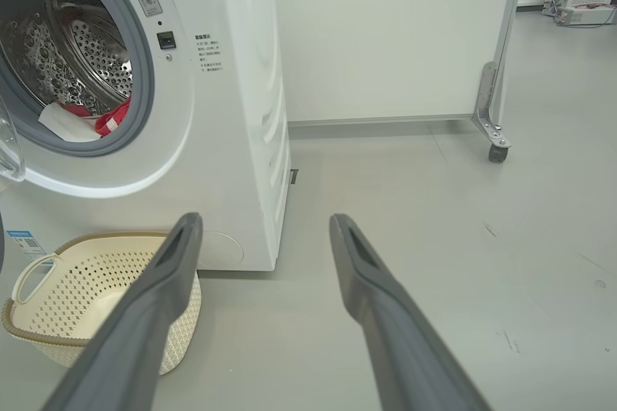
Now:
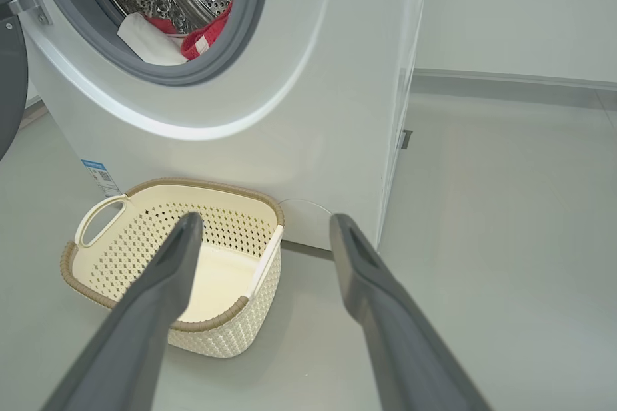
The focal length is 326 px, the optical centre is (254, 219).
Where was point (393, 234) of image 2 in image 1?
[292, 251]
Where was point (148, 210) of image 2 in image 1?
[77, 265]
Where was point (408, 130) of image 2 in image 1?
[294, 169]
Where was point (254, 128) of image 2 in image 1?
[161, 182]
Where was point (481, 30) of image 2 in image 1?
[334, 89]
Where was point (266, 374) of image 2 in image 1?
[198, 380]
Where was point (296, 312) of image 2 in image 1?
[220, 326]
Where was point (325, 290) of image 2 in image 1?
[241, 304]
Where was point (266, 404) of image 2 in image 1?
[201, 403]
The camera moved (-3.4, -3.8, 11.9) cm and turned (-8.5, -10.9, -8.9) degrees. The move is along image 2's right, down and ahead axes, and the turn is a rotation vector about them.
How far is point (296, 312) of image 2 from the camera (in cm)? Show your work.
Same point in image 1: (220, 326)
Lens distortion: small
With the camera's turn undone = (220, 326) rotated by (8.5, 10.9, 8.9) degrees = (270, 273)
Disparity in y = 273 - 312 = -39 px
Pixels from centre = 273 - 219 = 54 px
Depth = (focal length * move down - pixels from centre * move ahead) / disparity = (326 * (-3.8) - 54 * 11.9) / (-39) = (-1238.8 - 642.6) / (-39) = -1881.4 / (-39) = 48.2 cm
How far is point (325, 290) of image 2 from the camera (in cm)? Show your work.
Same point in image 1: (241, 304)
Lens distortion: small
With the camera's turn undone = (241, 304) rotated by (8.5, 10.9, 8.9) degrees = (294, 256)
Disparity in y = 256 - 290 = -34 px
Pixels from centre = 256 - 219 = 37 px
Depth = (focal length * move down - pixels from centre * move ahead) / disparity = (326 * (-3.8) - 37 * 11.9) / (-34) = (-1238.8 - 440.3) / (-34) = -1679.1 / (-34) = 49.4 cm
